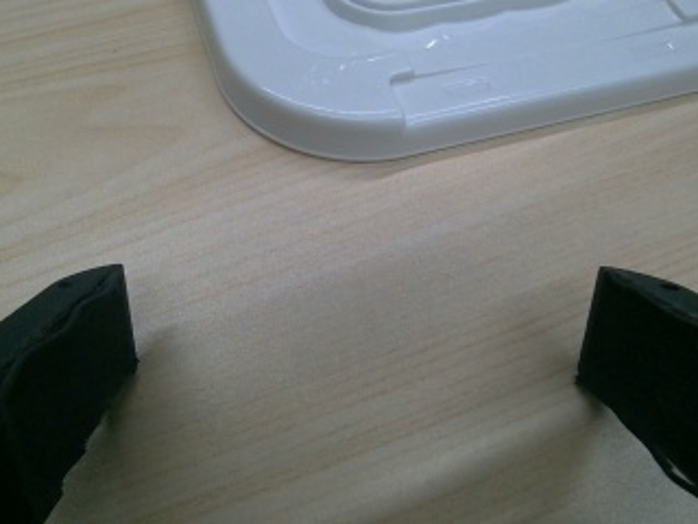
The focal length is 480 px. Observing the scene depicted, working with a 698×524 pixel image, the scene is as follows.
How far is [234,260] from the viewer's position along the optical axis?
0.108 meters

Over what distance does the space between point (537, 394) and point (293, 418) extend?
50 millimetres

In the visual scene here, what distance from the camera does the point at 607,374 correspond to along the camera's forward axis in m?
0.083

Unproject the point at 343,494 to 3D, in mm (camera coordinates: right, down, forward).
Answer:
(-1, 43, 88)

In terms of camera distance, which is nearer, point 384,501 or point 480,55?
point 384,501

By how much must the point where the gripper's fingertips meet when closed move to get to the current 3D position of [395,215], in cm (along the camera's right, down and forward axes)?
(1.0, -1.9, 0.1)

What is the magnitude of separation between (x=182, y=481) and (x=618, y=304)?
0.272 feet

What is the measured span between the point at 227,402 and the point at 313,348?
0.021 m

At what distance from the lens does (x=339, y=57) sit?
0.120 meters

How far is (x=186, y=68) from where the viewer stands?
133 millimetres

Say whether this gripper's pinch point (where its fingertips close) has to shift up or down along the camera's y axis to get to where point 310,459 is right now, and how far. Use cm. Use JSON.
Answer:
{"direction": "down", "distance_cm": 3.0}

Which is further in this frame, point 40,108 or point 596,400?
point 40,108

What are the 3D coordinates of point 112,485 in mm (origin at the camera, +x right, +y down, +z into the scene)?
(-45, 42, 86)

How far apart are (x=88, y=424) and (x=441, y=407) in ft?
0.211

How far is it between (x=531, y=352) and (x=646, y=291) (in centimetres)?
3.2

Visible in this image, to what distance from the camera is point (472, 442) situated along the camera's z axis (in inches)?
3.69

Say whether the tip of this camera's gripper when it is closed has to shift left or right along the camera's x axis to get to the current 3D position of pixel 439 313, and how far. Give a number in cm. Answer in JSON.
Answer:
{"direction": "right", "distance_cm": 1.8}

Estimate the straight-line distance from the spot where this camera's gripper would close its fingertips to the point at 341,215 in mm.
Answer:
19

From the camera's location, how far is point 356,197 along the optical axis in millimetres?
117

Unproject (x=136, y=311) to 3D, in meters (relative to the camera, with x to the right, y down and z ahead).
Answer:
(-0.047, 0.011, 0.101)

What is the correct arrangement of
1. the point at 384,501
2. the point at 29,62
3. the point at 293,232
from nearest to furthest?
1. the point at 384,501
2. the point at 293,232
3. the point at 29,62

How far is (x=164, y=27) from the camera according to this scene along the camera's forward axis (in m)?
0.141

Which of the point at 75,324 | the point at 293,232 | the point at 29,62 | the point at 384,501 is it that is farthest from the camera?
the point at 29,62

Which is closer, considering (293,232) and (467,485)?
(467,485)

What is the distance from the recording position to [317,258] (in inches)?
4.30

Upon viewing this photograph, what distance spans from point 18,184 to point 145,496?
0.273 ft

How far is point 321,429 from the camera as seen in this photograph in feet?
0.305
